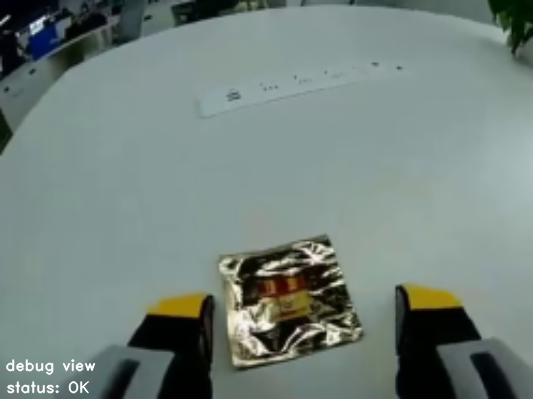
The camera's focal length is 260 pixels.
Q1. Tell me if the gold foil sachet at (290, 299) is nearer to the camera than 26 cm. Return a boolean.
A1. True

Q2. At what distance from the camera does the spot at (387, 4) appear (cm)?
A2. 212.9 cm.

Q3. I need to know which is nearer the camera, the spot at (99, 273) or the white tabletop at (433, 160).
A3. The spot at (99, 273).

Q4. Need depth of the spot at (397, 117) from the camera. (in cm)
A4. 21.8 cm.

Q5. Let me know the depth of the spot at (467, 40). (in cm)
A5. 44.3 cm.

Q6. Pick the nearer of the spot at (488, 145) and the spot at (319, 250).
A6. The spot at (319, 250).

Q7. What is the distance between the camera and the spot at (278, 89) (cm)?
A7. 27.0 cm.

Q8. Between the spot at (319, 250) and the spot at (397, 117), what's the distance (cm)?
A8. 16.2 cm.

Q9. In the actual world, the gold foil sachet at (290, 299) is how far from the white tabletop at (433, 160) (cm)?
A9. 15.6 cm.

